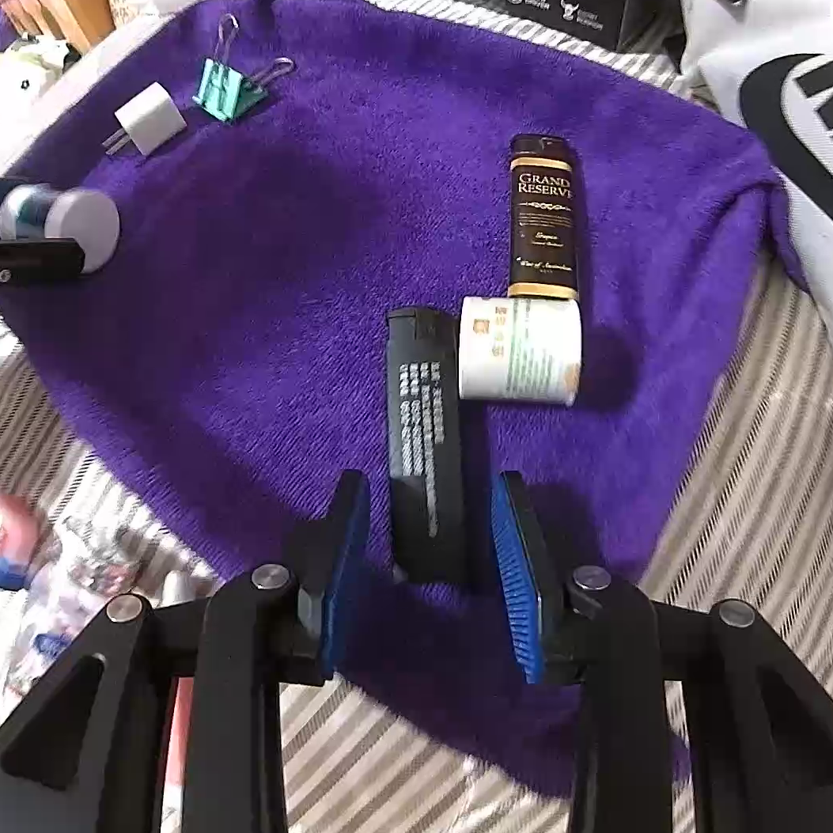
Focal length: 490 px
> How wide do my fingers need to spread to hold the small white tape roll at (520,346)? A rough figure will do.
31 millimetres.
> How far back from the lens is the small white tape roll at (520,346)? A rough figure will do.
121 millimetres.
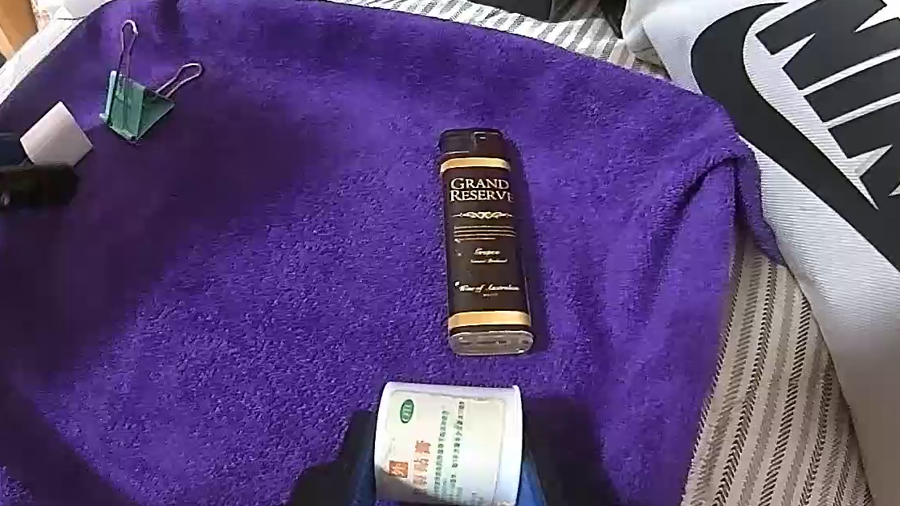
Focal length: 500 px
> How wide do my fingers need to spread to hold the black lighter at (489,318)? A rough figure will do.
22 millimetres.
> How far back from the lens is the black lighter at (489,318)? A rough figure will do.
131 millimetres.
